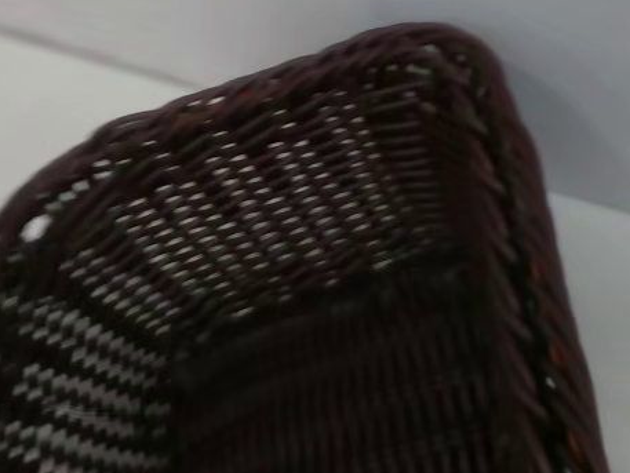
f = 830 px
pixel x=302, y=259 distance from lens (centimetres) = 36
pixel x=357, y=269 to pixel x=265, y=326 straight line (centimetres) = 5
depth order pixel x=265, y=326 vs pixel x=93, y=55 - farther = pixel x=93, y=55
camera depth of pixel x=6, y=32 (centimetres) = 58
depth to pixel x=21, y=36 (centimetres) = 57
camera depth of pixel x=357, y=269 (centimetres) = 36
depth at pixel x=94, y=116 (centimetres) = 49
